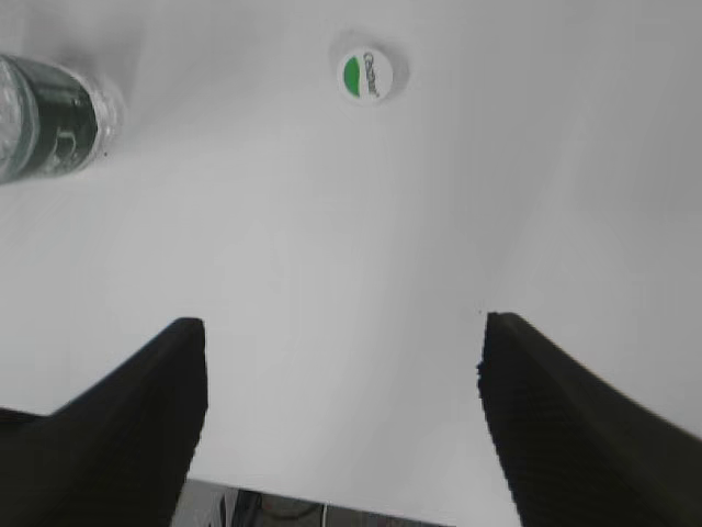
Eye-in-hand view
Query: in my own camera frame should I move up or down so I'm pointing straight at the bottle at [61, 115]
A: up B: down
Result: A
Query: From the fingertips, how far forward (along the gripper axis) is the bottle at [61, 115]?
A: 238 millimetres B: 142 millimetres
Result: B
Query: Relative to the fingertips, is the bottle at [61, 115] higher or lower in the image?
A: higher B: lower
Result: A
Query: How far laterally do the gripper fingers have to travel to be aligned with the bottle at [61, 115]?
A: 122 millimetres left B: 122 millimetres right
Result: A
